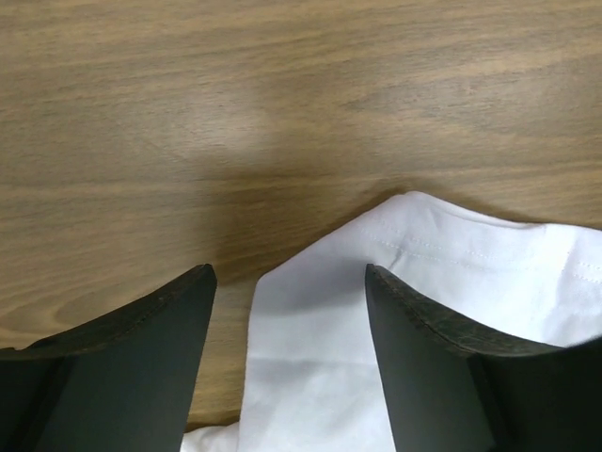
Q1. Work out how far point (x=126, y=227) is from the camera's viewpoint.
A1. 155 millimetres.

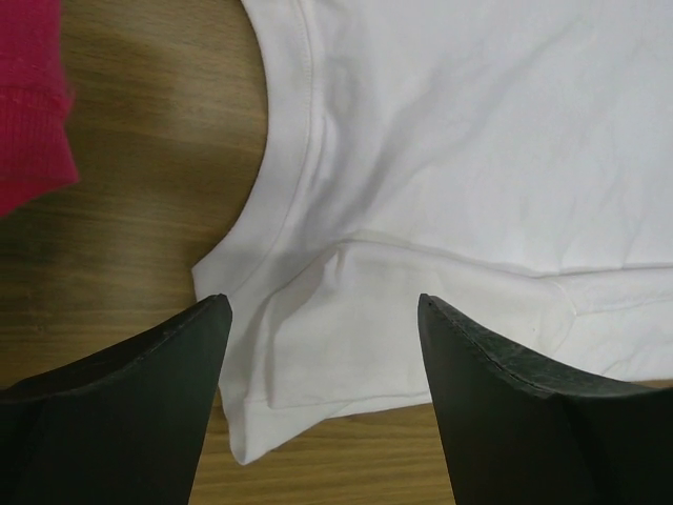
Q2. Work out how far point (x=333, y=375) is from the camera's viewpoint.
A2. 229 millimetres.

